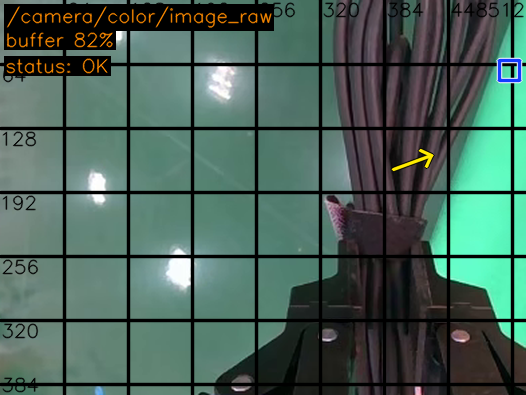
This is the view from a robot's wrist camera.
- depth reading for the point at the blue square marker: 40.9 centimetres.
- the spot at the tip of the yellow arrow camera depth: 15.0 centimetres.
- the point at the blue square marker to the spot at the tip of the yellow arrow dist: 30.4 centimetres.
